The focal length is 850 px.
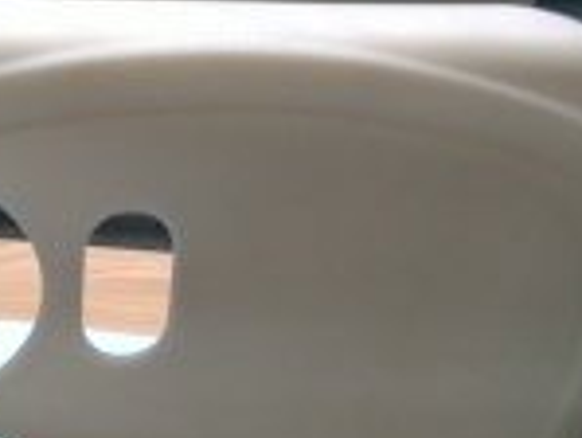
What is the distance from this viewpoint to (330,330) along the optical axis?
73 mm

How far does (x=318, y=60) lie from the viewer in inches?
2.50

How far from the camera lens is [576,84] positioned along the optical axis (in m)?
0.07

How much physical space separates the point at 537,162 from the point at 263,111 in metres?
0.02

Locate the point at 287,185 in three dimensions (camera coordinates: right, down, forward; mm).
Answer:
(-1, -3, 66)

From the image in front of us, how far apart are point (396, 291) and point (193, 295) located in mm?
16

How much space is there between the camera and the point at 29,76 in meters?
0.06

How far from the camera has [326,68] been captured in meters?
0.06

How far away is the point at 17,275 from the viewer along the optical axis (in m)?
0.50

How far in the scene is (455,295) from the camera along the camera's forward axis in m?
0.07

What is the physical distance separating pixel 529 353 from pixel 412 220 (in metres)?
0.02

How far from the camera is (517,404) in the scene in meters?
0.08

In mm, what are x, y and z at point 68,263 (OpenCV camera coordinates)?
(-18, 4, 66)

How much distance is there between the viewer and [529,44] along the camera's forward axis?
6.8cm

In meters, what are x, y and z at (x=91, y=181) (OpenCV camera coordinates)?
(-0.015, -0.003, 0.063)

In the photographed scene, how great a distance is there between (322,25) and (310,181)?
0.038 feet
